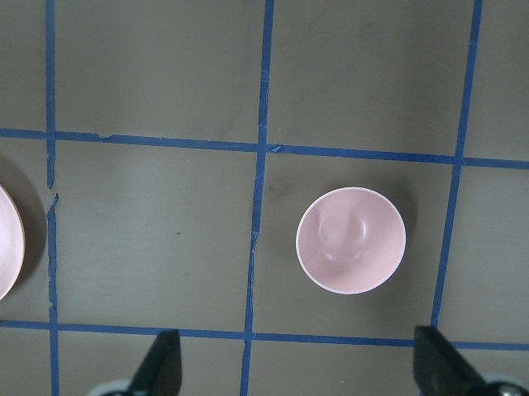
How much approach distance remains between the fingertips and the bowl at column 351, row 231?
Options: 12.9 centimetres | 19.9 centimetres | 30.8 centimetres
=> 30.8 centimetres
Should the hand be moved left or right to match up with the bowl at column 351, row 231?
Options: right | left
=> right
